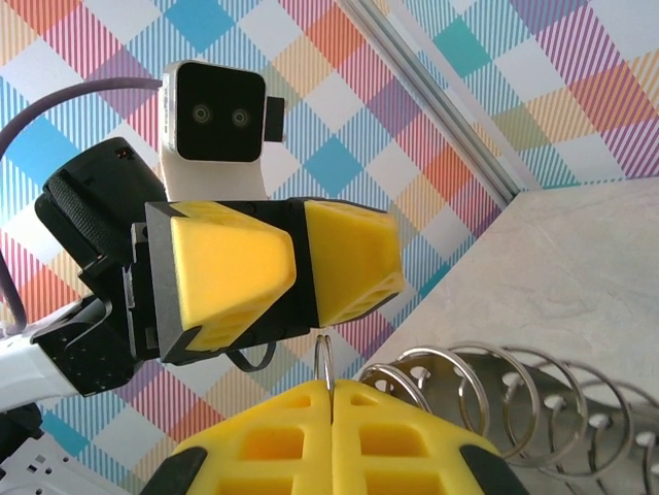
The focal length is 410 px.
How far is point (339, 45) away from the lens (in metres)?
0.770

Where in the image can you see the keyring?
[535,413]

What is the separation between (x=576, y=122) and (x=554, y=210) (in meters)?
0.143

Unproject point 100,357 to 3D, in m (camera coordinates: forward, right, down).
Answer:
(0.258, -0.144, 0.070)

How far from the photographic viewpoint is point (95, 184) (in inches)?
8.76

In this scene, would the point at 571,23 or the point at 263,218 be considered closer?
the point at 263,218

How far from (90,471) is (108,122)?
530 mm

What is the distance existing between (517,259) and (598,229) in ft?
0.400

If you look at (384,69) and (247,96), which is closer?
(247,96)

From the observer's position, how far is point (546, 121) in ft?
2.167

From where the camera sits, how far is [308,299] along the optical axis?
0.614 feet

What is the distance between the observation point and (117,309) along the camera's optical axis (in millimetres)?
252

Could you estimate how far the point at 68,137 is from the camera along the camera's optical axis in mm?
667

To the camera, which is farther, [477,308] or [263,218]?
[477,308]

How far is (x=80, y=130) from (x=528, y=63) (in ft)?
2.369

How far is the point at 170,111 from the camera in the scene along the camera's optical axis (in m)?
0.175

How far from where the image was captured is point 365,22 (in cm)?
76.7

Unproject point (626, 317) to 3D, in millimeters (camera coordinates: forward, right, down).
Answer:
(426, 321, 73)
